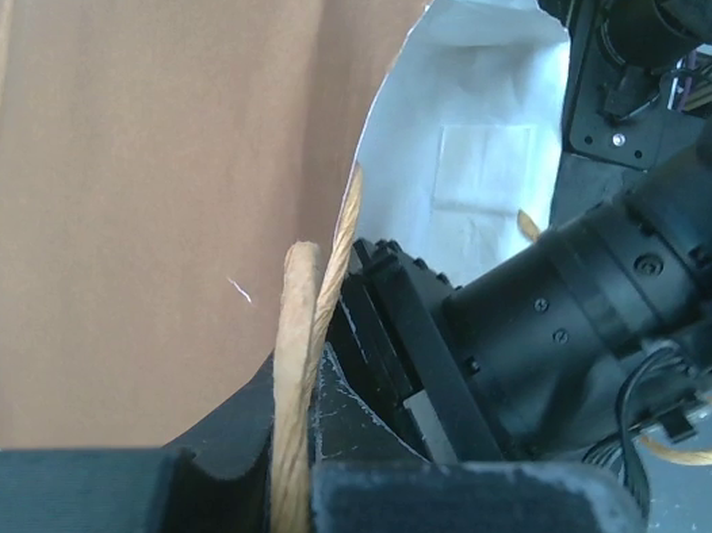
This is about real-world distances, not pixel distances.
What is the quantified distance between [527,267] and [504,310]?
14mm

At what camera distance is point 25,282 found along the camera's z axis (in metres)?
0.26

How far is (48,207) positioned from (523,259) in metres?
0.23

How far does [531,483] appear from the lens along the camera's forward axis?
3.3cm

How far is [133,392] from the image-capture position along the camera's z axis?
0.680 ft

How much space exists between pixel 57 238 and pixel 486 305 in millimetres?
205

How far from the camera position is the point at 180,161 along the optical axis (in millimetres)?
196

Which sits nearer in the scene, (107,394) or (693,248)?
(693,248)

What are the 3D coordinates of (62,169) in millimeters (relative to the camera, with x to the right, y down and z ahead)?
(-140, -46, 244)

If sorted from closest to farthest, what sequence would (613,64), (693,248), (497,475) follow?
(497,475)
(693,248)
(613,64)

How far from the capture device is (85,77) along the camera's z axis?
23.5 centimetres

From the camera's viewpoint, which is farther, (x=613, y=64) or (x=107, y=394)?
(x=613, y=64)

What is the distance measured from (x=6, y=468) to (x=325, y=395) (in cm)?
7.2

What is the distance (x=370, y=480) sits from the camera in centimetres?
3.2

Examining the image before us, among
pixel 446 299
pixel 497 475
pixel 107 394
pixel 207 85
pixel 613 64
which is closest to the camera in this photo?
pixel 497 475

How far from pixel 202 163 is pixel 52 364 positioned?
0.438 ft

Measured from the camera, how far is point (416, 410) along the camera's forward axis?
140 mm

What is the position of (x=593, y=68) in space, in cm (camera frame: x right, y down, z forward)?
(18.0, -15.0, 40.2)

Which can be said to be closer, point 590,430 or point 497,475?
point 497,475

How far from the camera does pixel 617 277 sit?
0.13m

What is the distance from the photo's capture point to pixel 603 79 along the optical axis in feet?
1.32

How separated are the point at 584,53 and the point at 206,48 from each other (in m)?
0.33

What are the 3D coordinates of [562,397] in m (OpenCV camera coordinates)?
(0.051, 0.032, 0.133)
